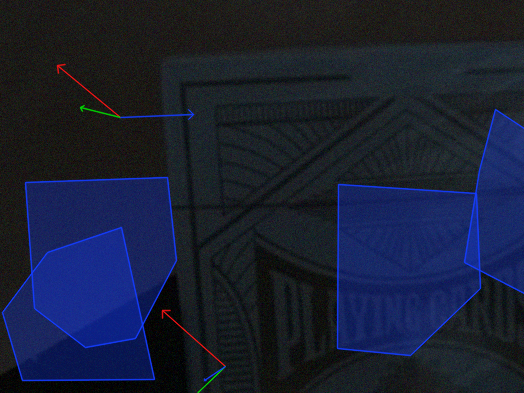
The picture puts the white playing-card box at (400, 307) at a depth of 9 cm.
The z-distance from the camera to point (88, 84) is 13 cm.
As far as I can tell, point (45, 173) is 13 cm from the camera.
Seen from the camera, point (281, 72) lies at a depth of 9 cm.
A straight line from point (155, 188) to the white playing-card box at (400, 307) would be 6 cm long.
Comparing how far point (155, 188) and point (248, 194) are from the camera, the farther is point (155, 188).
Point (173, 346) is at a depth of 9 cm.
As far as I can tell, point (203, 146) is 9 cm from the camera.
